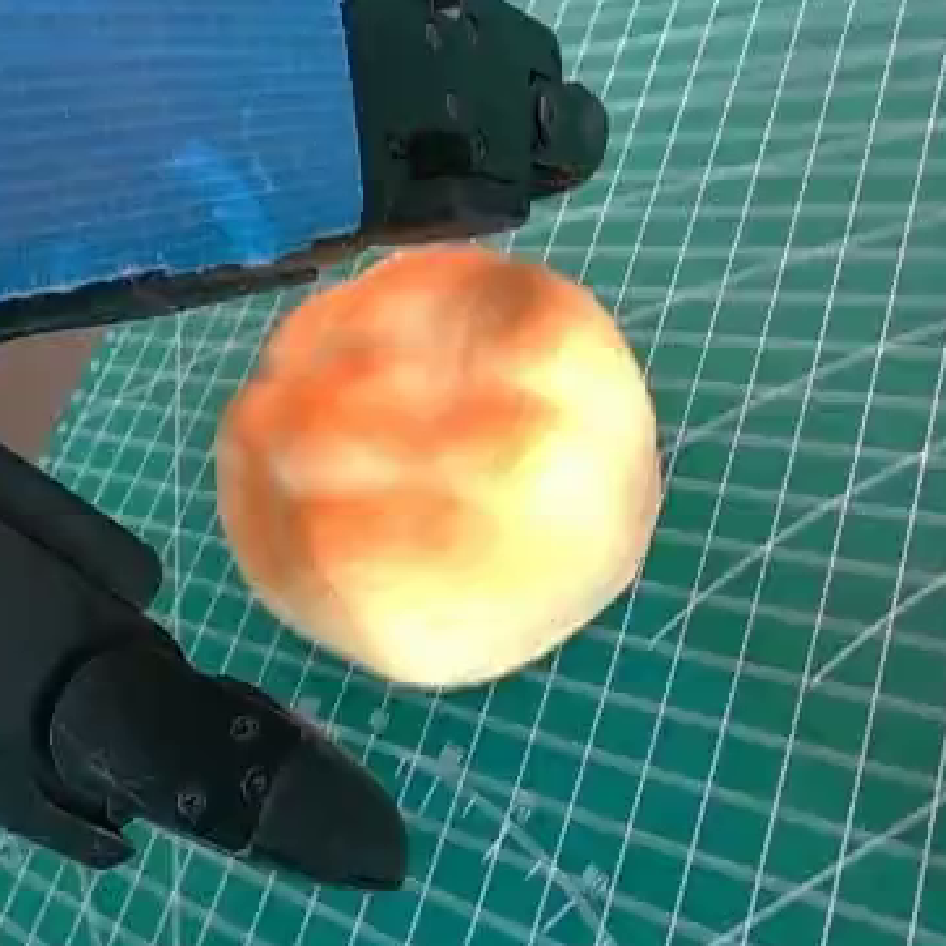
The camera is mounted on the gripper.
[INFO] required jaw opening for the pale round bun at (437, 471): 0.071 metres
